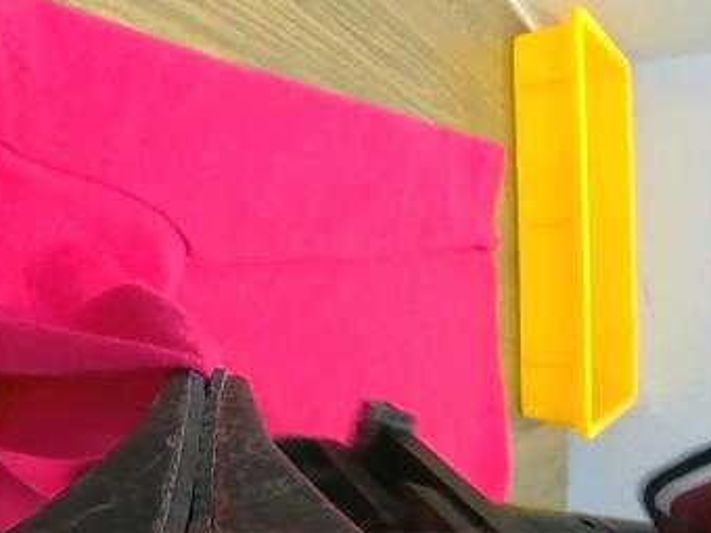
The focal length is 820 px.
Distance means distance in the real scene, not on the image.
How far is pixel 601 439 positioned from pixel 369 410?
75.0 cm

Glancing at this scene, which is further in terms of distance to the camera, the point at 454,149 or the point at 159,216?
the point at 454,149

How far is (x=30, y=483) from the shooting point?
249 millimetres

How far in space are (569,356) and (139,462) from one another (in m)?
0.68

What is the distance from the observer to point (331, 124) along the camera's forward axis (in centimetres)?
43.5

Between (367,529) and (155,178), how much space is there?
0.511 feet

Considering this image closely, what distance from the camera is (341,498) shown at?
244 mm

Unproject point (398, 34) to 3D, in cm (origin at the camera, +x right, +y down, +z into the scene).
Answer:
(2.6, -15.0, 54.3)

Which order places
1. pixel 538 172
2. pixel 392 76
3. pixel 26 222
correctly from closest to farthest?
pixel 26 222, pixel 392 76, pixel 538 172

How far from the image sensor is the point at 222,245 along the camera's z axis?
34.7cm

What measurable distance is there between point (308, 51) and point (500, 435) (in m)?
0.36

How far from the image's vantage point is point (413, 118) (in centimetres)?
53.2

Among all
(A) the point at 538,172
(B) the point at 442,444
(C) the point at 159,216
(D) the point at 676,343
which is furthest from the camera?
(D) the point at 676,343

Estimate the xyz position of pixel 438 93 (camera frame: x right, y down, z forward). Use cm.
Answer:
(5.7, -12.4, 60.2)

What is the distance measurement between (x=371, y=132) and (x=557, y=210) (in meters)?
0.32

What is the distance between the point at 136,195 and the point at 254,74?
10.0 cm

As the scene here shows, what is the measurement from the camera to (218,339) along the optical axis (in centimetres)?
34.5

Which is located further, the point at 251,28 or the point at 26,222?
the point at 251,28

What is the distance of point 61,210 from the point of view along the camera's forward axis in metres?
0.26

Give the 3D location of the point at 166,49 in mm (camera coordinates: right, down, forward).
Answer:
(-74, -85, 314)

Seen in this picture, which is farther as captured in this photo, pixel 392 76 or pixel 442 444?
pixel 442 444

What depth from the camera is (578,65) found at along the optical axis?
733mm

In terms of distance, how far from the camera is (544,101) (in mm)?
751
